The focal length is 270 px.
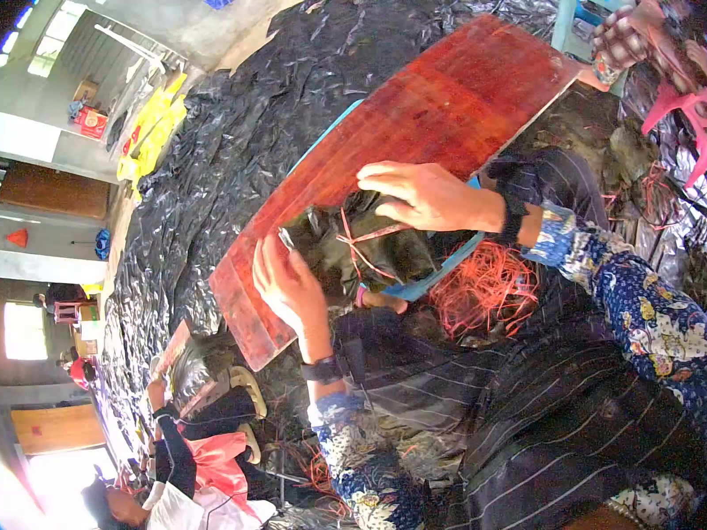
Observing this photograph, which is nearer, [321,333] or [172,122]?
[321,333]

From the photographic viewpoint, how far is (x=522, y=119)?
33.3 centimetres

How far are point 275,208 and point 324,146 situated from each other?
15.2cm

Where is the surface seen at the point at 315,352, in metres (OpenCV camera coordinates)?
(-0.052, 0.118, 0.353)

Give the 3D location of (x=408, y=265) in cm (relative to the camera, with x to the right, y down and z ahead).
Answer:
(8.4, 0.1, 40.9)

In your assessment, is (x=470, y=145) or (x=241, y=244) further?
(x=241, y=244)

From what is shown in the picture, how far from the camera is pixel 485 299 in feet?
2.364

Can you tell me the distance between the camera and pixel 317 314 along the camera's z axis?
36.6 cm

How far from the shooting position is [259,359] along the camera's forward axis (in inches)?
20.02

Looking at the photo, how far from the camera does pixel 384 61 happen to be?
922 mm

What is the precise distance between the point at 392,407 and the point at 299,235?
33.1 centimetres

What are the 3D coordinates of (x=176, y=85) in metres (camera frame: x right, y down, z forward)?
(-1.371, -1.364, 1.405)

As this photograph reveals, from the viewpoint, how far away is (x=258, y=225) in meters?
0.521

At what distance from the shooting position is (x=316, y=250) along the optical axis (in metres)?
0.443

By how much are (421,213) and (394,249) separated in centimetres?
10.8

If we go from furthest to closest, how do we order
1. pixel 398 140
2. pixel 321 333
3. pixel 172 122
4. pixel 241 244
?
1. pixel 172 122
2. pixel 241 244
3. pixel 398 140
4. pixel 321 333

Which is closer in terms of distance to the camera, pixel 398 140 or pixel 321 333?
pixel 321 333

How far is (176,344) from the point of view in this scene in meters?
0.787

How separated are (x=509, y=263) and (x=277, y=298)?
2.159ft

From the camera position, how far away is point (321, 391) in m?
0.335

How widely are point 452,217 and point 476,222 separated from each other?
2.8cm

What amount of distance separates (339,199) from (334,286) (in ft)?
0.479

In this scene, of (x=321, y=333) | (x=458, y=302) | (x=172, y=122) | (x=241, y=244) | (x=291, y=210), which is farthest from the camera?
(x=172, y=122)
